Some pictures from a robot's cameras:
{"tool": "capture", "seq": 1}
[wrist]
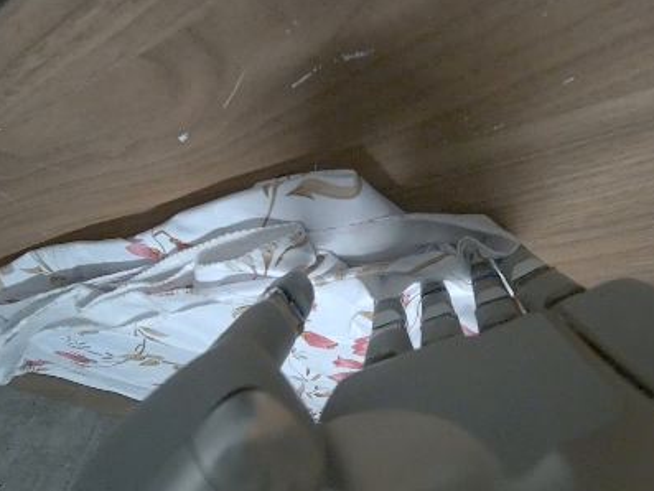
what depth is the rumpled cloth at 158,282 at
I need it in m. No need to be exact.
0.19
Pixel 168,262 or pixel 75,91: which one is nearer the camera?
pixel 75,91
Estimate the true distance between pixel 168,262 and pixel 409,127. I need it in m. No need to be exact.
0.13
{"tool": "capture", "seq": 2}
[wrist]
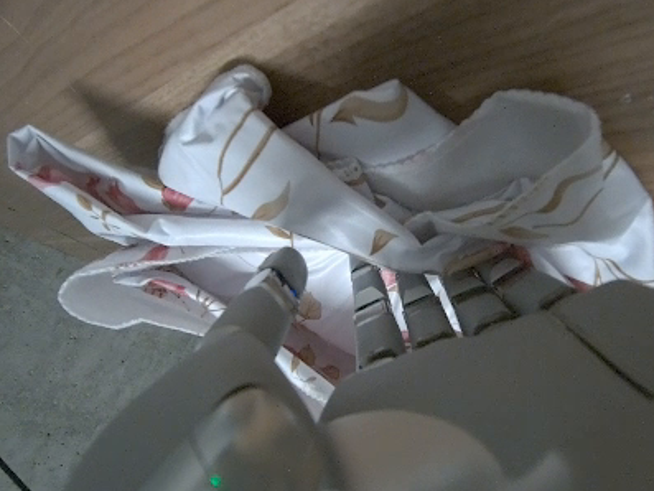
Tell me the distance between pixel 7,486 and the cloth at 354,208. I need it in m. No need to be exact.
1.11
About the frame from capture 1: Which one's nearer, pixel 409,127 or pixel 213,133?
pixel 409,127
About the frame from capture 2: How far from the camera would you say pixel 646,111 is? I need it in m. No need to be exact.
0.09
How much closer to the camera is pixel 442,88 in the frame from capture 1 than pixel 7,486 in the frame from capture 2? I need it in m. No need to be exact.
0.76
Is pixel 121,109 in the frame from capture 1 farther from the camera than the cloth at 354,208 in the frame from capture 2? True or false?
true
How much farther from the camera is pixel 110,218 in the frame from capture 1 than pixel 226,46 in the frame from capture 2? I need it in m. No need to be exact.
0.07
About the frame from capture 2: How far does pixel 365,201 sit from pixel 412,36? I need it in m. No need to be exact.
0.05
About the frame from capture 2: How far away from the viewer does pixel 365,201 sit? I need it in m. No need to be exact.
0.12
